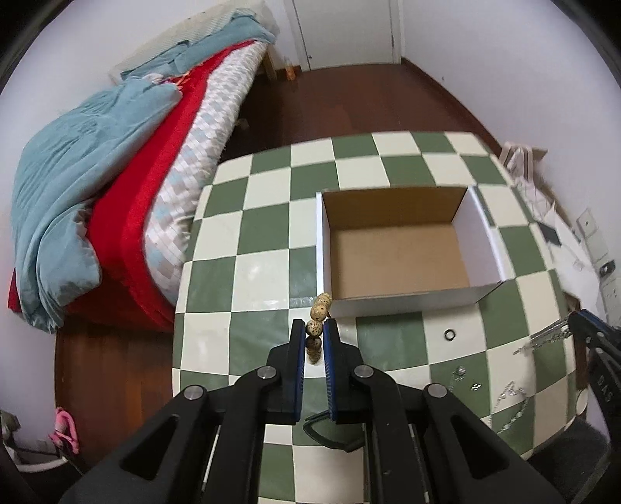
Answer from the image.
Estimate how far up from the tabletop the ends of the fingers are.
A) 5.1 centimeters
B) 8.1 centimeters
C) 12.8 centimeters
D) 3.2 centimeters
C)

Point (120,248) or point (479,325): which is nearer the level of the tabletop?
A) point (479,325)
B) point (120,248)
A)

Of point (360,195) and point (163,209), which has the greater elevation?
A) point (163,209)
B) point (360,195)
B)

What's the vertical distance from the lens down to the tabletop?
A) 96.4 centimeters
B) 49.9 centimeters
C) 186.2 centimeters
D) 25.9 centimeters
D)

